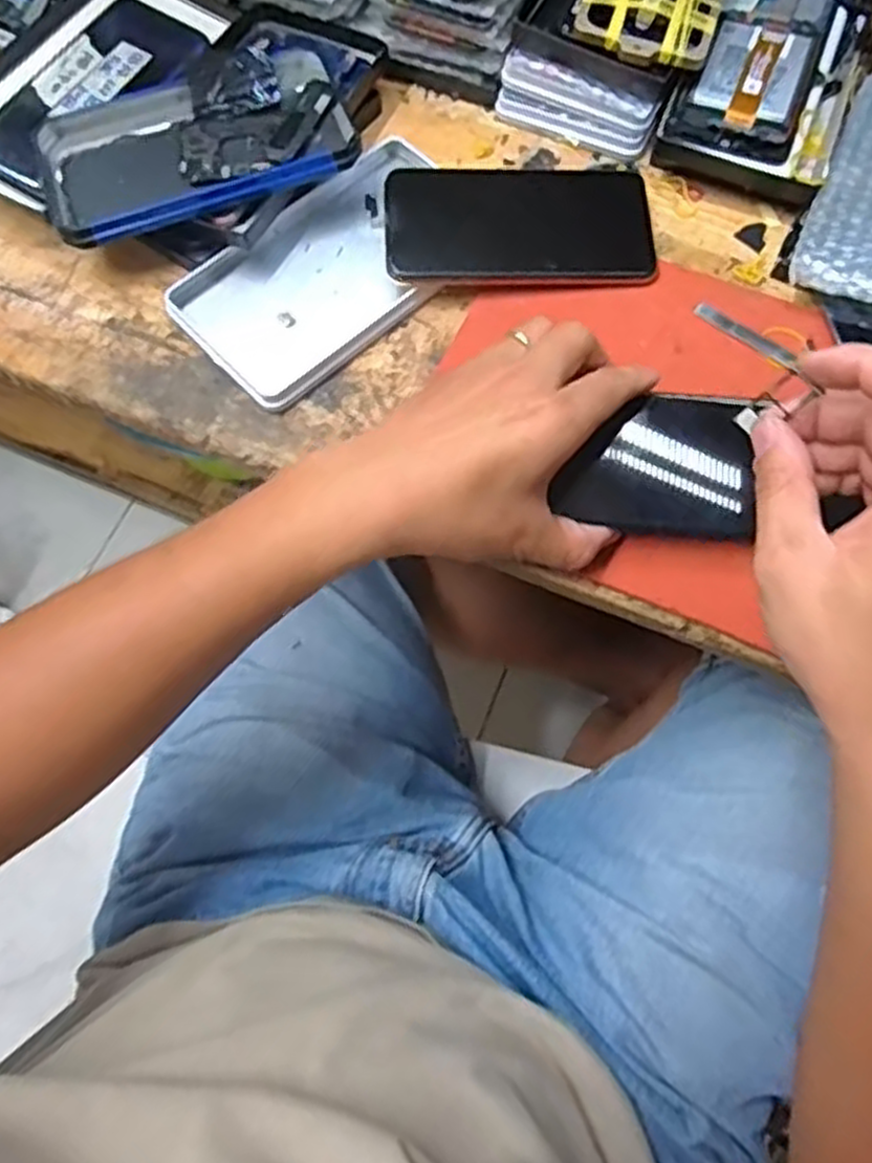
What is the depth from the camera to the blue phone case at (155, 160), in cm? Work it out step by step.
Opposite edges: (44, 193), (343, 107)
Real span across the line of sight ~ 18.3 cm
Span in the image = sqrt((343 - 44)**2 + (193 - 107)**2) = 311 px
Focal length ~ 820 px
Depth = focal length * real span / span in the image = 820 * 18.3 / 311 = 48.3 cm
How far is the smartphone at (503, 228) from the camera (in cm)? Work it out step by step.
Opposite edges: (384, 226), (652, 229)
Real span across the line of sight ~ 15.8 cm
Span in the image = sqrt((652 - 384)**2 + (229 - 226)**2) = 268 px
Depth = focal length * real span / span in the image = 820 * 15.8 / 268 = 48.3 cm
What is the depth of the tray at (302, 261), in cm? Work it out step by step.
Opposite edges: (192, 342), (429, 161)
Real span across the line of sight ~ 17.6 cm
Span in the image = sqrt((429 - 192)**2 + (342 - 161)**2) = 298 px
Depth = focal length * real span / span in the image = 820 * 17.6 / 298 = 48.4 cm
